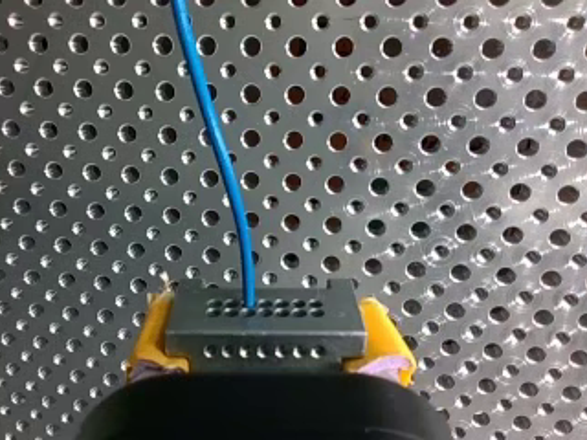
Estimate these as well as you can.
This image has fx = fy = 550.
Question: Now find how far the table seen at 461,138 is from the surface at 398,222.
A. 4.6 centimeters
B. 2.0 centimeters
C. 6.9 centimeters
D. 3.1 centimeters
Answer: A

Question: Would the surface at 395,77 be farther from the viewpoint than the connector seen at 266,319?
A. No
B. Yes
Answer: B

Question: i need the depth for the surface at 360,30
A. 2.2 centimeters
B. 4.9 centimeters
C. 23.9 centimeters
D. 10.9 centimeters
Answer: C

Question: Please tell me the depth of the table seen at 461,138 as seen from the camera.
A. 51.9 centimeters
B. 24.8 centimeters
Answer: B

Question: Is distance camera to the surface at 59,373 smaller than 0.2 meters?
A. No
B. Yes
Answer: A

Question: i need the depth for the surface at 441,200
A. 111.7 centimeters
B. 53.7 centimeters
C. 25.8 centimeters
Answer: C

